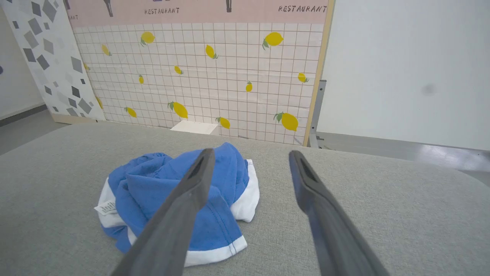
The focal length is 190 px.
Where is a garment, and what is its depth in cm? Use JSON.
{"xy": [140, 184], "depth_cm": 21.0}
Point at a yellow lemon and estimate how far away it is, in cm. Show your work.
Pixel: (289, 121)
Edges: (278, 113), (296, 127)
Apparent size = sqrt((296 - 278)**2 + (127 - 113)**2) = 23 px
Actual size ~ 11.4 cm
Distance = focal length * actual size / apparent size = 190 * 11.4 / 23 = 94.2 cm
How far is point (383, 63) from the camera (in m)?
0.850
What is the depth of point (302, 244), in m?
0.224
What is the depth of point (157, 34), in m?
0.878
